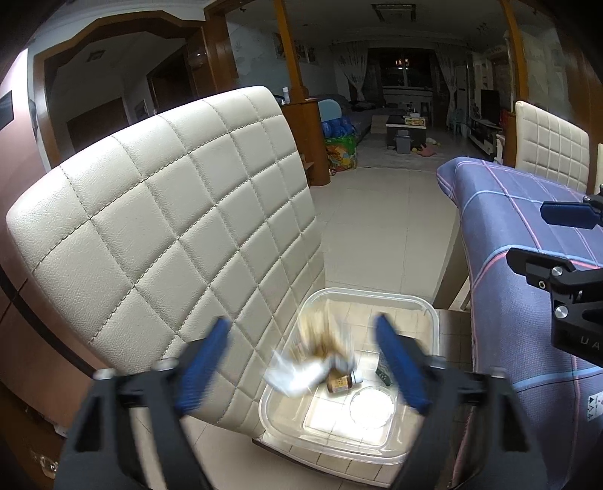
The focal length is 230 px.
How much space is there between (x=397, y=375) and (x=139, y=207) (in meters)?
0.211

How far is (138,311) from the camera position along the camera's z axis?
149 mm

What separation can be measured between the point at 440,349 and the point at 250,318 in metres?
0.406

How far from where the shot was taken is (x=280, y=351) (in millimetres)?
379

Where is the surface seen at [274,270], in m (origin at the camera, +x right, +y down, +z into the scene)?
(-0.039, 0.020, 0.341)

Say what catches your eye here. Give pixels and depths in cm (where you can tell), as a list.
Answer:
- quilted chair [170, 226]: 18.7 cm
- clear bin [433, 320]

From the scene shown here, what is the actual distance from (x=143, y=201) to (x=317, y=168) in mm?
2155

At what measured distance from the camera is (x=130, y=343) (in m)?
0.137

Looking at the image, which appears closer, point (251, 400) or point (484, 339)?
point (484, 339)

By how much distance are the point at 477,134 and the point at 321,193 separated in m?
3.171

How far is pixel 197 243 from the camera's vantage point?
217 mm

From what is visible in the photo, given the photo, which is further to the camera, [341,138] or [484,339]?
[341,138]

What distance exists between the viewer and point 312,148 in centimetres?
201.4

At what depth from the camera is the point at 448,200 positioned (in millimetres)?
1691

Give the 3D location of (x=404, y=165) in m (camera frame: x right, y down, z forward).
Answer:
(1.211, -1.061, 2.377)

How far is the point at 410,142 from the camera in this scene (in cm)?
265.6

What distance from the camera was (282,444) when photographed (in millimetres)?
333

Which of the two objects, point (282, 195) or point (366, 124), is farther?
point (366, 124)
